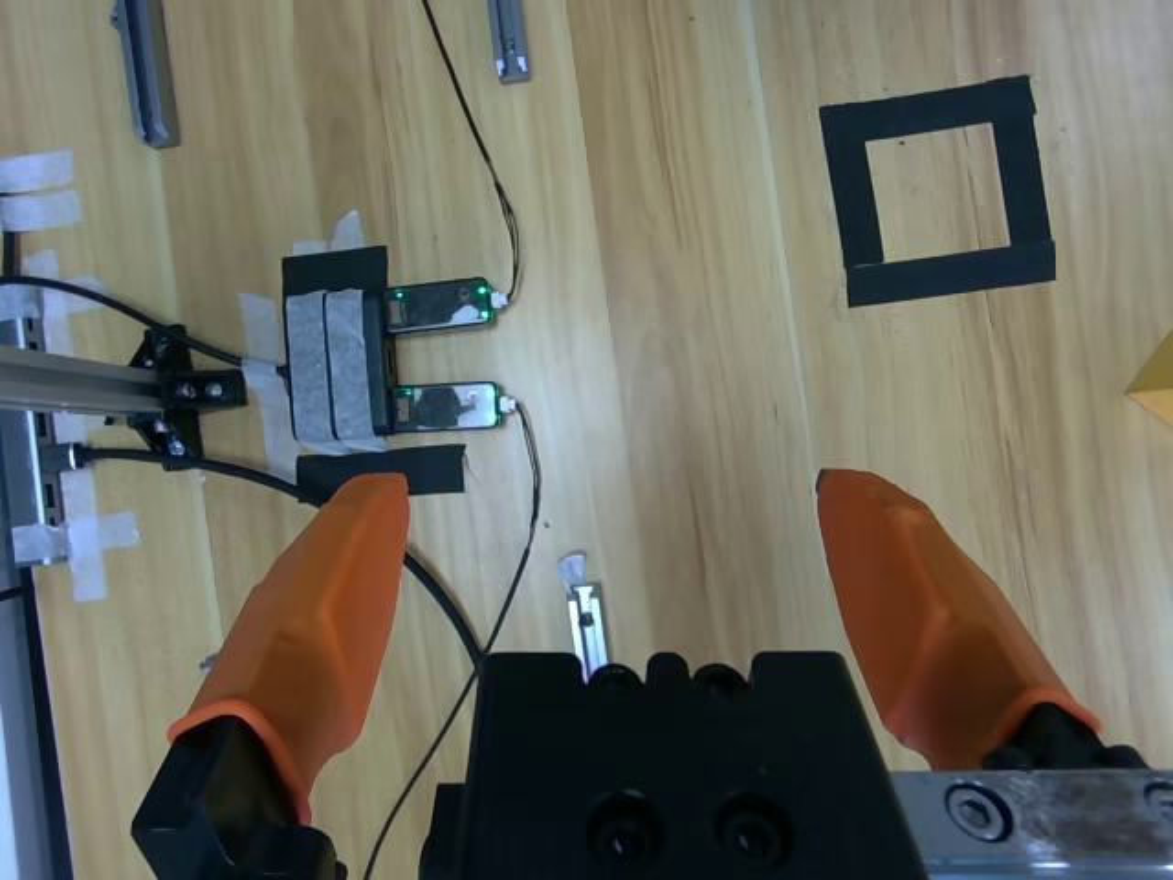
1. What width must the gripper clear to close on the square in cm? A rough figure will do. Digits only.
10
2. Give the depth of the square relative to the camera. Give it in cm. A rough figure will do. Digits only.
35
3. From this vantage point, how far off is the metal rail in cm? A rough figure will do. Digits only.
29
